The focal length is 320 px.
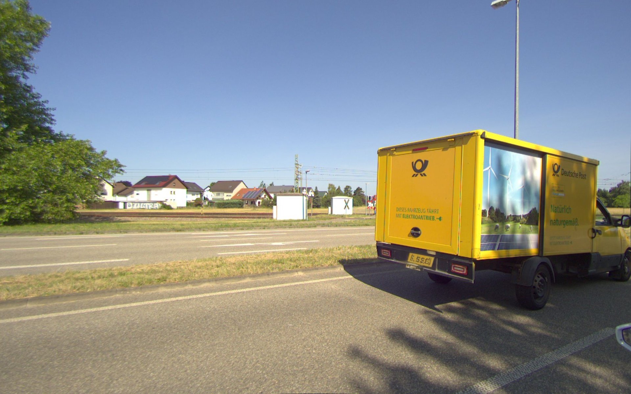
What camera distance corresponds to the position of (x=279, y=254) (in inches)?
348

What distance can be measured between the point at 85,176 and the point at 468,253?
3299 centimetres

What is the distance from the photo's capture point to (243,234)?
15579 millimetres

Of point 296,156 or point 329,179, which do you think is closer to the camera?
point 329,179

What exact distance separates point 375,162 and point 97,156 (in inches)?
1294

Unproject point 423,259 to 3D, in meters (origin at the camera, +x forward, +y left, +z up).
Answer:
(3.38, -1.10, -0.61)

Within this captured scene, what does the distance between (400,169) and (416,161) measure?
176mm

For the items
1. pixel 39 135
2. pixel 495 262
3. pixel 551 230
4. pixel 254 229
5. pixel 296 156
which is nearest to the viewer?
pixel 495 262

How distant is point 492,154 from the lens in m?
4.02

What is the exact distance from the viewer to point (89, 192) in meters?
25.7

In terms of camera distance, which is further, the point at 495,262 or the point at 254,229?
the point at 254,229

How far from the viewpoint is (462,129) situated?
141 inches

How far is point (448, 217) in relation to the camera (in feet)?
11.9

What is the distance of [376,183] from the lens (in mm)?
3604

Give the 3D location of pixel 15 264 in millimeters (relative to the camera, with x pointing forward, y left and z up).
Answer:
(7861, 7350, -1530)

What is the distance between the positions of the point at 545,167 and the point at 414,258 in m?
2.87

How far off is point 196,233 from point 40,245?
5.78 metres

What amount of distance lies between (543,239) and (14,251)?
528 inches

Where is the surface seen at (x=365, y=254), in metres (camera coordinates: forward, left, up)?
(3.71, -0.55, -0.61)

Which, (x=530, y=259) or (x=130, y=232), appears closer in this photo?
(x=530, y=259)

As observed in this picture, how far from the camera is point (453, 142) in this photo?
3.64m

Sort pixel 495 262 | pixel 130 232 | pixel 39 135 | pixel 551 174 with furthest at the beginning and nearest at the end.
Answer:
pixel 39 135 > pixel 130 232 > pixel 551 174 > pixel 495 262

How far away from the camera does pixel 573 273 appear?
18.1ft
